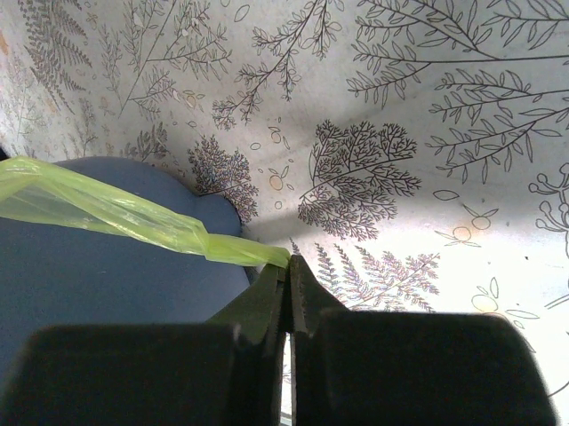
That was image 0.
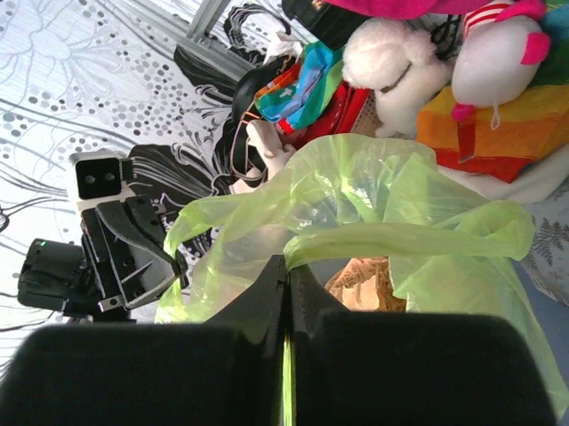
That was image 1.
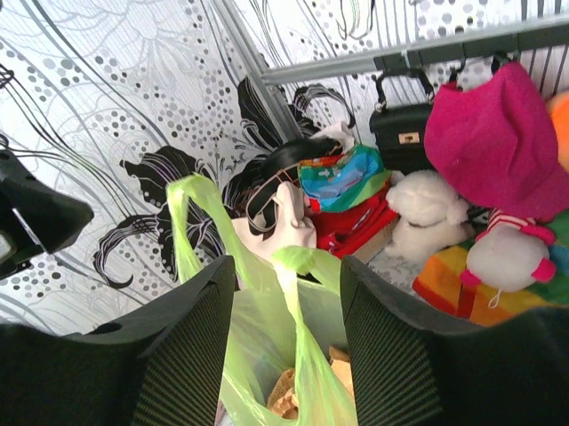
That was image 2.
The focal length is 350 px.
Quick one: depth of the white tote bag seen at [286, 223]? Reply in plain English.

The camera is 77.7 centimeters from the white tote bag seen at [286, 223].

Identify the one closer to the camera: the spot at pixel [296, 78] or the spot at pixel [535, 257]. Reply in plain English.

the spot at pixel [535, 257]

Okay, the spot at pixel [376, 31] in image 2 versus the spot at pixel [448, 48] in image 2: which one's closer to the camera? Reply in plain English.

The spot at pixel [448, 48] in image 2 is nearer.

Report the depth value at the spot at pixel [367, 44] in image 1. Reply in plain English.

I'd estimate 53.4 centimeters.

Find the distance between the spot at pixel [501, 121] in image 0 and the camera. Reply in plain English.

Somewhere near 11.4 centimeters.

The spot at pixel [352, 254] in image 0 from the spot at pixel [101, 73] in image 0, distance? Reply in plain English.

Approximately 22.5 centimeters.

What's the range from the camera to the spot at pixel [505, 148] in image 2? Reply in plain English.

Roughly 44.8 centimeters.

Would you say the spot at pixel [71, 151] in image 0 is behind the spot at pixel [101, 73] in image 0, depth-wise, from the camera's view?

yes

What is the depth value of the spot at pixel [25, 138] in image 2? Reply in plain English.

About 63.0 centimeters from the camera.

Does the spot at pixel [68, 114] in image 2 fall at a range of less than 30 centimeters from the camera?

no

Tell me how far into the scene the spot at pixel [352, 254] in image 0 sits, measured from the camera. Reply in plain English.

Looks like 18.0 centimeters.

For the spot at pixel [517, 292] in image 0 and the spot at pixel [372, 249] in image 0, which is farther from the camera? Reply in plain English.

That's the spot at pixel [372, 249] in image 0.

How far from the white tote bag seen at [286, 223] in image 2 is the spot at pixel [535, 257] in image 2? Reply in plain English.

Close to 46.4 centimeters.

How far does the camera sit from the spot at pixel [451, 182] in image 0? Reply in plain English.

13.3 centimeters or so.

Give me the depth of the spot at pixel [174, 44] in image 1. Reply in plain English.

It's about 86.8 centimeters away.

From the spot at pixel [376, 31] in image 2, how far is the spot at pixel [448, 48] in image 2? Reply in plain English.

Roughly 15.5 centimeters in a straight line.

